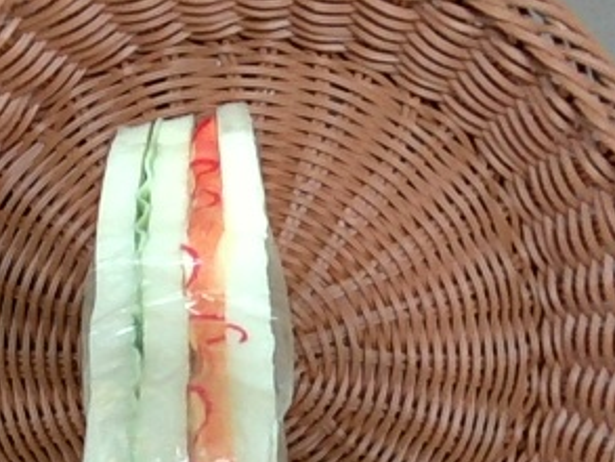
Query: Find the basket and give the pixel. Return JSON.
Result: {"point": [544, 280]}
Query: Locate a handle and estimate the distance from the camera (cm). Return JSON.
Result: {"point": null, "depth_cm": null}
